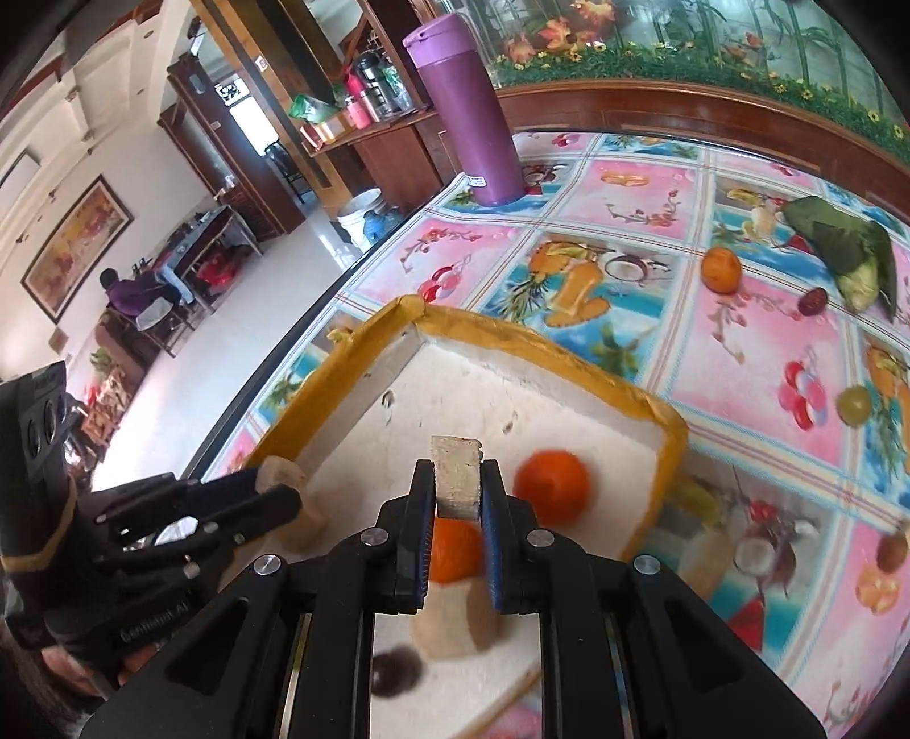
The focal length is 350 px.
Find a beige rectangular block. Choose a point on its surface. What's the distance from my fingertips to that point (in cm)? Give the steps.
Where the fingertips would meet: pixel (455, 476), depth ≈ 12.9 cm
Beige rectangular block: pixel (456, 476), depth ≈ 11.3 cm
Forward = object depth − fingertip depth = 11.3 − 12.9 = -1.6 cm
Right of the fingertips ≈ 0.0 cm
Down from the fingertips ≈ -0.4 cm
Distance = √(forward² + right² + down²) = √((-1.6)² + 0.0² + (-0.4)²) = 1.6 cm
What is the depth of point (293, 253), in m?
2.755
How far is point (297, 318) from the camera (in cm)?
201.2
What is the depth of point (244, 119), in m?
2.462
